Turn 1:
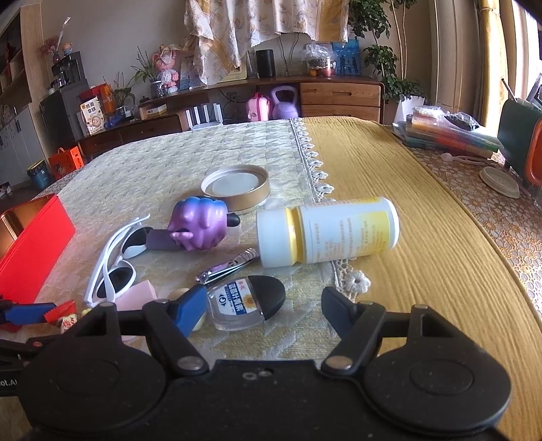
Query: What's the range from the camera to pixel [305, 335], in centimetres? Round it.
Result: approximately 15 cm
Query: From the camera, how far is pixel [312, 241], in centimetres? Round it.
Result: approximately 17 cm
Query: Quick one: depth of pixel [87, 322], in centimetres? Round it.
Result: approximately 7 cm
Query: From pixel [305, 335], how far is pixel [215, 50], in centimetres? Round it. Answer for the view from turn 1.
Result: approximately 187 cm
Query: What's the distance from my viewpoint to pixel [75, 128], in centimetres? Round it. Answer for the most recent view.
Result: approximately 168 cm
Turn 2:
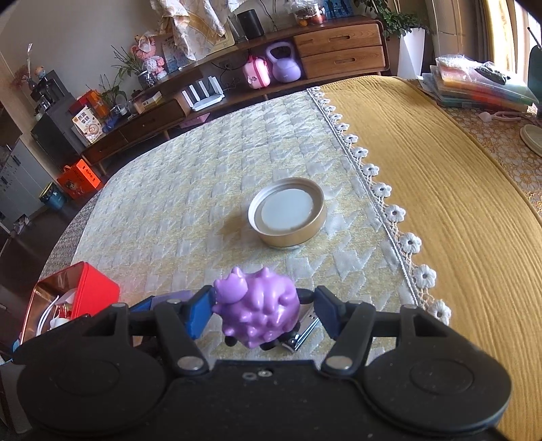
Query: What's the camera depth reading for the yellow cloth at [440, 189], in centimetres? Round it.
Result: approximately 21 cm
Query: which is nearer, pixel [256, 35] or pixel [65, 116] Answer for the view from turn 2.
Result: pixel [256, 35]
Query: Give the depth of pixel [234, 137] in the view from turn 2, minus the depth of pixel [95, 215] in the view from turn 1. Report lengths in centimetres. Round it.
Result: 11 cm
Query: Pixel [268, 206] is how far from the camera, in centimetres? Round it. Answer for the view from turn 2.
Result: approximately 25 cm
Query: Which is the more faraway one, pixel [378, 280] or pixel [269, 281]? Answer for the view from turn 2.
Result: pixel [378, 280]
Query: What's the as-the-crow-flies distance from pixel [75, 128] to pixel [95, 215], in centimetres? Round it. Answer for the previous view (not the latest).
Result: approximately 225 cm
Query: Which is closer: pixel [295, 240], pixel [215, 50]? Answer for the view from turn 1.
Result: pixel [295, 240]
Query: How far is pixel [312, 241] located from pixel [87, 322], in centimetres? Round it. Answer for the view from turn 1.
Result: approximately 14 cm
